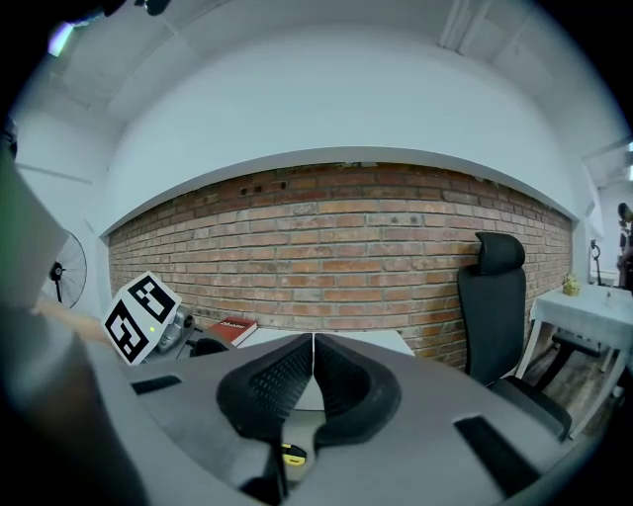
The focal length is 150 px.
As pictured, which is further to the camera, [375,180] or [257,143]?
[375,180]

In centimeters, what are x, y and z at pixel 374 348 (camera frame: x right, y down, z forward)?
(3.6, 6.0, 8.2)

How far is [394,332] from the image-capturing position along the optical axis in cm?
50.0

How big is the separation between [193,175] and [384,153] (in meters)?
0.76

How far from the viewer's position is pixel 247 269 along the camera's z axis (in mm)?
588

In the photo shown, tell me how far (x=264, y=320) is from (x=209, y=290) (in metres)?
0.32

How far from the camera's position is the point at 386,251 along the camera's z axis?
0.52 m

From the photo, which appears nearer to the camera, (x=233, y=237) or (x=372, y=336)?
(x=372, y=336)

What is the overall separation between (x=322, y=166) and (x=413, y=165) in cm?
37.9

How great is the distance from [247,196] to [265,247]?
0.796 ft

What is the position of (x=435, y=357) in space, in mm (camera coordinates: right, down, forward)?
(535, 472, 490)

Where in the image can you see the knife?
(294, 455)

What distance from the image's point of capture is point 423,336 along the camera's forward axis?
50.2 centimetres

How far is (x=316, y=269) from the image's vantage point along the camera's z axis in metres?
0.56

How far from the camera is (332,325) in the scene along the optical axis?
548 millimetres

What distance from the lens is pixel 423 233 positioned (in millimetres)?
504

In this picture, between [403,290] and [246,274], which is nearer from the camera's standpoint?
[403,290]

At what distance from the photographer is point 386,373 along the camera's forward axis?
5.4 centimetres
